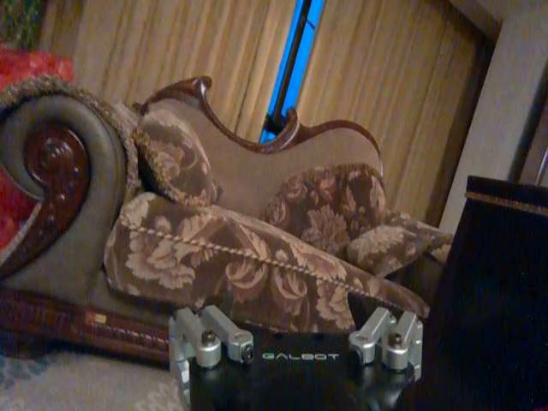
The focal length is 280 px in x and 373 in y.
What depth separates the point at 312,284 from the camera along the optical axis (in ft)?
3.17

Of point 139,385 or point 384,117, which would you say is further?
point 384,117

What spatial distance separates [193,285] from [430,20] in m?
3.02

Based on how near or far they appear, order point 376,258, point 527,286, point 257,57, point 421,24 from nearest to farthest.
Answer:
point 527,286
point 376,258
point 257,57
point 421,24

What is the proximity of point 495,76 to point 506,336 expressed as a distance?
2.53 metres

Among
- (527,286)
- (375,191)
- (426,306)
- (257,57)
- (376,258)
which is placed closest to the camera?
(527,286)

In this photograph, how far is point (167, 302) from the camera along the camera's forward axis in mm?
823

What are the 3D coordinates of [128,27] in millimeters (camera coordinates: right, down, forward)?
(-1064, -965, 1967)

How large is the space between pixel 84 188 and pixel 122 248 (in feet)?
0.56

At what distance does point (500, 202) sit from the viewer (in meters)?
0.66

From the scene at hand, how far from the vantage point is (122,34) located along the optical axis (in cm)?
195.6

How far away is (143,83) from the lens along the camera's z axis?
2014 millimetres

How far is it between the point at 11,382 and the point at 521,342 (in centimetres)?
125.3

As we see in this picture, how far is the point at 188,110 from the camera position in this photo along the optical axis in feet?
5.43

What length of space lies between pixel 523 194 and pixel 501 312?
0.20 meters

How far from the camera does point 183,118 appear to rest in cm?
162.2

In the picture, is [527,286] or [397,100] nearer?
[527,286]

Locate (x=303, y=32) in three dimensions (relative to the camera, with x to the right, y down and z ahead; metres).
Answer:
(0.233, -1.214, 2.558)

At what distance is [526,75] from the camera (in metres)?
2.19

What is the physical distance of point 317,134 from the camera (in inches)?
77.32

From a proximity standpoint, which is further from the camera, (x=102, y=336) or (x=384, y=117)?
(x=384, y=117)

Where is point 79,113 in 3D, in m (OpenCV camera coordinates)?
(-0.549, -0.197, 0.761)

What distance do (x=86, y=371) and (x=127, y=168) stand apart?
0.49 m
